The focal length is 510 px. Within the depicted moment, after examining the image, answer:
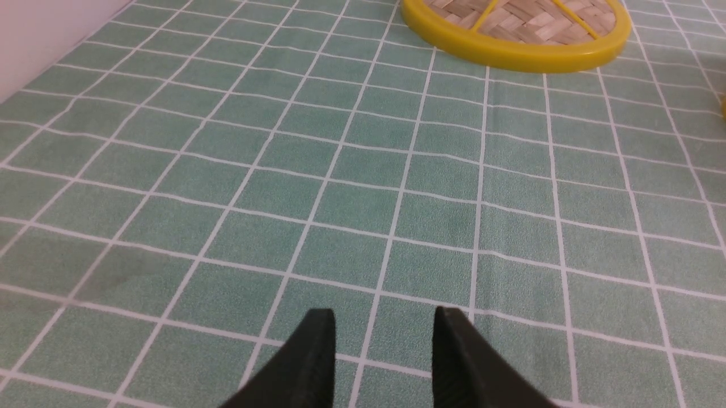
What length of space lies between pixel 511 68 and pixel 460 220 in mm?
210

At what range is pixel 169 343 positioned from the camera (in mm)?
237

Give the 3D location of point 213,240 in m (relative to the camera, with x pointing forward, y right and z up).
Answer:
(0.285, -0.085, -0.017)

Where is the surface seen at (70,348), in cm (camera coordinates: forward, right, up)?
(23.2, -13.3, -6.2)

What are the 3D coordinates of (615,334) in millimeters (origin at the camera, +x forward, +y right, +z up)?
(262, 126, -63)

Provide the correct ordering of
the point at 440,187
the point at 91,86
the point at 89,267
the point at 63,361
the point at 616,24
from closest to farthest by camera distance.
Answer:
1. the point at 63,361
2. the point at 89,267
3. the point at 440,187
4. the point at 91,86
5. the point at 616,24

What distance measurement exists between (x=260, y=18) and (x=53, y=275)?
0.32 metres

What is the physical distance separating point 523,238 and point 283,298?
0.15 m

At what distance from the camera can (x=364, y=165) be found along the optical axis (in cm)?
34.4

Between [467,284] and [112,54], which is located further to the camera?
[112,54]

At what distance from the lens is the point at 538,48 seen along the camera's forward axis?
453 millimetres

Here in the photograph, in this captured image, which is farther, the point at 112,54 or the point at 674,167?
the point at 112,54

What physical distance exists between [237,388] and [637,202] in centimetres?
27.4

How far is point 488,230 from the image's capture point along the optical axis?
30.8 cm

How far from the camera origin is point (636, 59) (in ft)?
1.62

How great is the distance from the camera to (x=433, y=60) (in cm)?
46.2

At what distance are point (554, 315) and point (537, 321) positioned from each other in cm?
1.1

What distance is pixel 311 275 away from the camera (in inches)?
10.74

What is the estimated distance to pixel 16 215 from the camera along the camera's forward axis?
288 millimetres

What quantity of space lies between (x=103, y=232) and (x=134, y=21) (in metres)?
0.27

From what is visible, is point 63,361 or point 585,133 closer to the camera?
point 63,361

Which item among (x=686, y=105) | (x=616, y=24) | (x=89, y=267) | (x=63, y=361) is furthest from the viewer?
(x=616, y=24)

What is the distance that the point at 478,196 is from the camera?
33.0 centimetres
